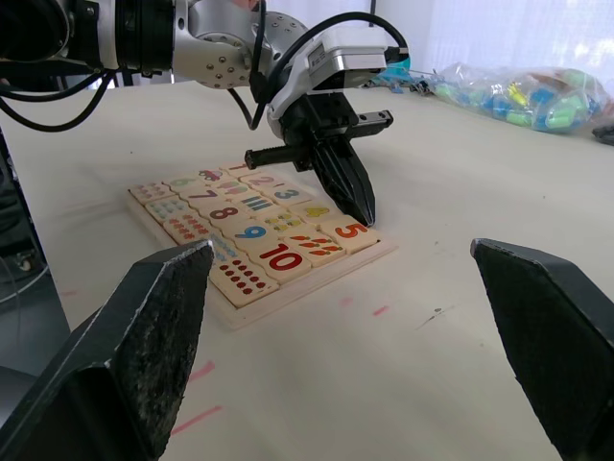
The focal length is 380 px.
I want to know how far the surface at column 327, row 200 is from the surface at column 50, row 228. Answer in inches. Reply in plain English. Straight-line distance, the surface at column 327, row 200 to the surface at column 50, row 228: 8.2 inches.
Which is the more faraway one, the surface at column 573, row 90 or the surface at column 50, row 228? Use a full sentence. Comparing the surface at column 573, row 90 with the surface at column 50, row 228, the object at greater depth is the surface at column 573, row 90.
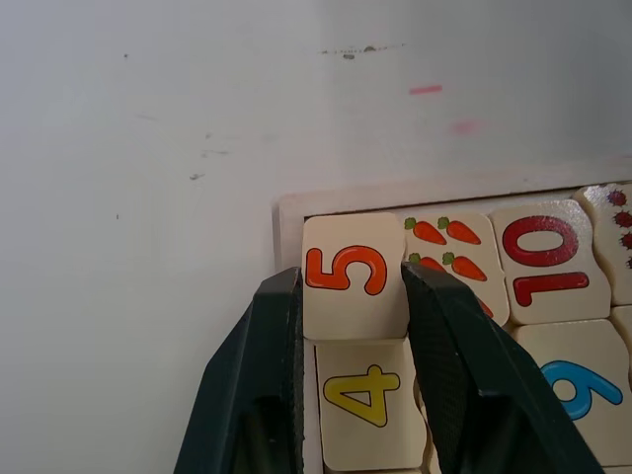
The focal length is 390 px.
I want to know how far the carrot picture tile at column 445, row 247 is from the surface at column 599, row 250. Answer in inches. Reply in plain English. Straight-line distance, the carrot picture tile at column 445, row 247 to the surface at column 599, row 250: 1.7 inches.
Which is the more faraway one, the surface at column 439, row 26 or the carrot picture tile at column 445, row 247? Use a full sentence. Comparing the surface at column 439, row 26 with the carrot picture tile at column 445, row 247, the object at greater depth is the surface at column 439, row 26.
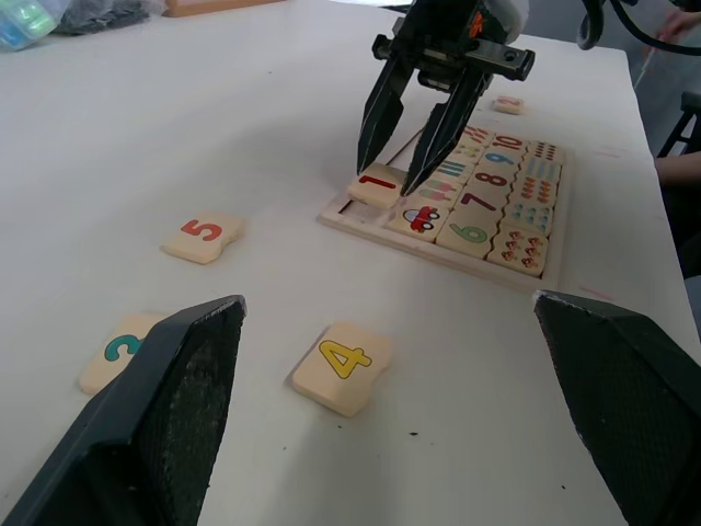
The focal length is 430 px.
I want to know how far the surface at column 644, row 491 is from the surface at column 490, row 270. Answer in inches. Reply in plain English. Straight-line distance, the surface at column 644, row 491 to the surface at column 490, row 270: 6.1 inches.
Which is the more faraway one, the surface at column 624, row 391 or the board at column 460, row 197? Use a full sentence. Comparing the surface at column 624, row 391 with the board at column 460, row 197, the object at greater depth is the board at column 460, row 197.
